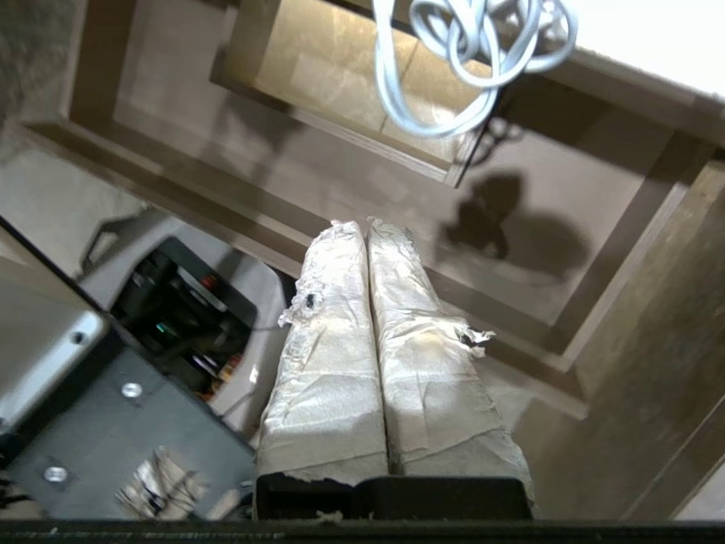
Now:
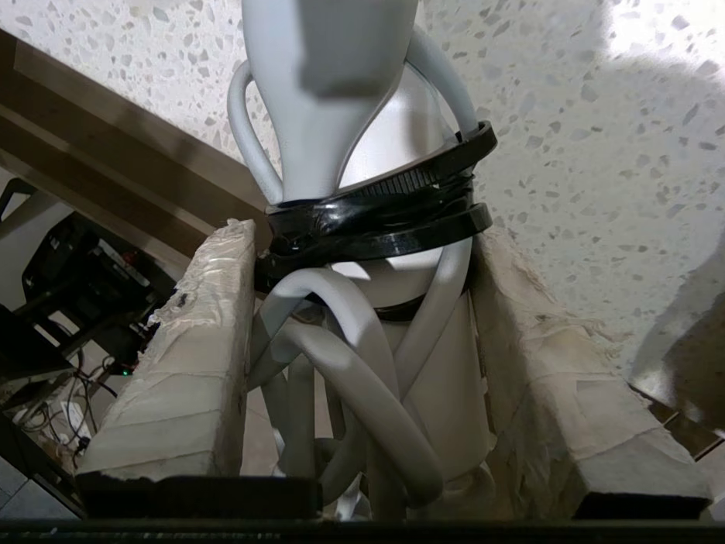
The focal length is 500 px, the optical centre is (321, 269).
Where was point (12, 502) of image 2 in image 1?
[151, 400]
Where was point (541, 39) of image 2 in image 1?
out of view
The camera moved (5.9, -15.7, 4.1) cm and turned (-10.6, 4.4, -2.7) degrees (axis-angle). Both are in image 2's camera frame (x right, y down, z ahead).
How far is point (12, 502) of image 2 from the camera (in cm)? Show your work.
Same point in image 1: (151, 400)
Lens distortion: small
Corrected for the turn = (151, 400) rotated by (10.6, -4.4, 2.7) degrees = (109, 298)
Disparity in y = 298 − 502 = -204 px
Pixels from centre = 298 − 269 = 29 px
Depth = (focal length × move down − pixels from centre × move ahead) / disparity = (500 × (-15.7) − 29 × 4.1) / (-204) = (-7850 − 118.9) / (-204) = -7968.9 / (-204) = 39.1 cm
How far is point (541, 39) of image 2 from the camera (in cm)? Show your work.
Same point in image 1: out of view, so can't triangulate
Depth ≈ 15.0 cm
